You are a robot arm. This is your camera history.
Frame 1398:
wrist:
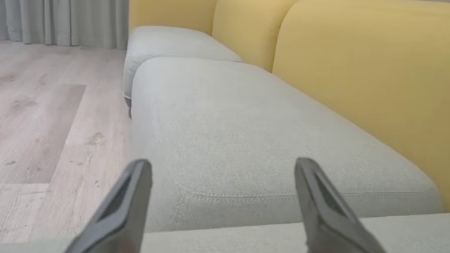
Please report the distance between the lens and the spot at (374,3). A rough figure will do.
1.1 m
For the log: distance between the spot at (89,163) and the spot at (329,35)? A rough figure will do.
0.9 m
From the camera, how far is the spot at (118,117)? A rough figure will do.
1.8 m
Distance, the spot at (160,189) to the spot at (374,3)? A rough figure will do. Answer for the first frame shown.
0.9 m
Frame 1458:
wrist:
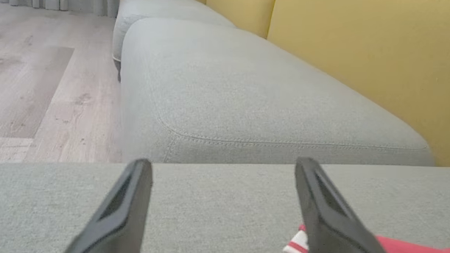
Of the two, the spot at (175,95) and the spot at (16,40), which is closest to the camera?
the spot at (175,95)
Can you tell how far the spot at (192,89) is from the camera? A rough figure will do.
0.7 m
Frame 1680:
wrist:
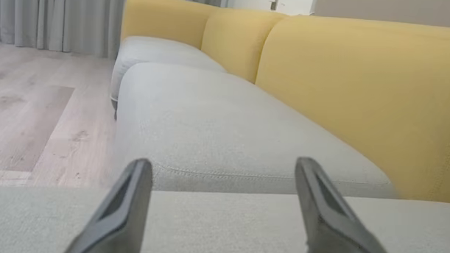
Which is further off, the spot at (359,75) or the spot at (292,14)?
the spot at (292,14)
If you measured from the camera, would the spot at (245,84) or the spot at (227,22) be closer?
the spot at (245,84)
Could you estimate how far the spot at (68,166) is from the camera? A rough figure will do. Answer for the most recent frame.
1.2 m
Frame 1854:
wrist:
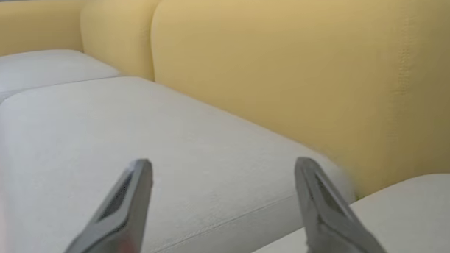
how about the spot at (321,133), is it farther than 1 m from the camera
nope
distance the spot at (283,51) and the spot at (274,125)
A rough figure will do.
0.2 m
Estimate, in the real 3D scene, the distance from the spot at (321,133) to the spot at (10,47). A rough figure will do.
2.3 m
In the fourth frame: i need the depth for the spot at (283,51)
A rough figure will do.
0.8 m
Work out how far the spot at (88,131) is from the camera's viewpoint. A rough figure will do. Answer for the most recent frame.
0.8 m
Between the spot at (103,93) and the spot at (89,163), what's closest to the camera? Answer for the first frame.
the spot at (89,163)
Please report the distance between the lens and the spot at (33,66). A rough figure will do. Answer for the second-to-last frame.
2.6 m
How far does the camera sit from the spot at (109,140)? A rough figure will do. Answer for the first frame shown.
1.5 m
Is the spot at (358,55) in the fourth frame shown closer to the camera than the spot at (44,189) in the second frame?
nope
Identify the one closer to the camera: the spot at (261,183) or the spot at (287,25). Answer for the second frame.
the spot at (261,183)
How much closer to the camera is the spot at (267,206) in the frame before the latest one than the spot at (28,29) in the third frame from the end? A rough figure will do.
1.9 m
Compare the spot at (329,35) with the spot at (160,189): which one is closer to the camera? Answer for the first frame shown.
the spot at (160,189)
